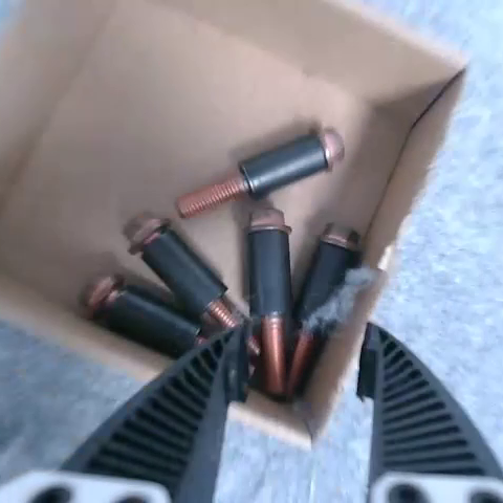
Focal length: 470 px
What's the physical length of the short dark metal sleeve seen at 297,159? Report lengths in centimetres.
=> 4
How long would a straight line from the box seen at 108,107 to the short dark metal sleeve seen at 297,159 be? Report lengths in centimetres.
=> 9
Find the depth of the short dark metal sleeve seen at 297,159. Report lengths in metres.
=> 0.20
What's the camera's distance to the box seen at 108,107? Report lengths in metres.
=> 0.21
